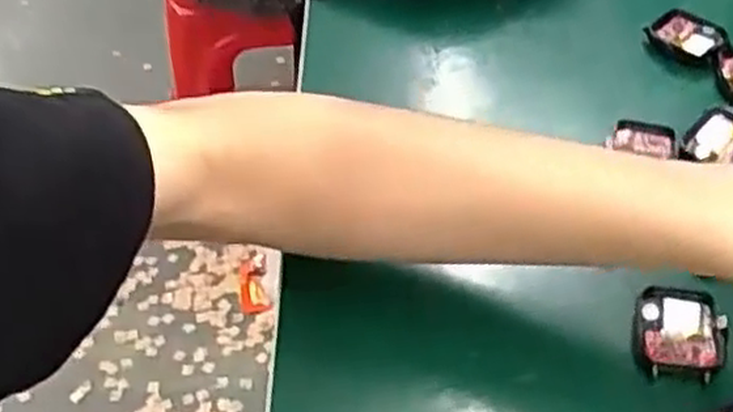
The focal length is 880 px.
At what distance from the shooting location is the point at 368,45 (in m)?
0.610

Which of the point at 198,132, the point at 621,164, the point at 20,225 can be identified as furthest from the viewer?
the point at 198,132

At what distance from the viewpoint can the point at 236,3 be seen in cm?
116.3

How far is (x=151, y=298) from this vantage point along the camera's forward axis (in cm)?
137.6

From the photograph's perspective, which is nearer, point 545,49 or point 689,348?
point 689,348

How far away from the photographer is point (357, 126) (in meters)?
0.374

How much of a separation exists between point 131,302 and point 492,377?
3.526ft

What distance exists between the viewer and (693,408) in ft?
1.219

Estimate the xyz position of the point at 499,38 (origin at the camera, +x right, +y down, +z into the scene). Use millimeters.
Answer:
(87, -110, 571)

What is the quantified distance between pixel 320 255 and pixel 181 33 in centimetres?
101.5

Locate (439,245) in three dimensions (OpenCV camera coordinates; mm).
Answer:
(31, 17, 378)

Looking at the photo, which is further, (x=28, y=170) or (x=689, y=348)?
(x=689, y=348)

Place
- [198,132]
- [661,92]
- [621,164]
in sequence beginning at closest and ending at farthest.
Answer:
[621,164] < [198,132] < [661,92]

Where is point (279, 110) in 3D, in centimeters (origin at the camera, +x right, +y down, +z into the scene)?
(-3.9, -4.3, 39.2)

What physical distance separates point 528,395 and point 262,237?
0.449ft

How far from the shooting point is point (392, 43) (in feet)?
1.987

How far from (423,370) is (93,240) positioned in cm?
15.9

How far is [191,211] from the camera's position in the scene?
38.8cm

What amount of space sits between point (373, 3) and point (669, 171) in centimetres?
30.3

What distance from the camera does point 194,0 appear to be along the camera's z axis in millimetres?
1227

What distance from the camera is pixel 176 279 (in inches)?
55.57
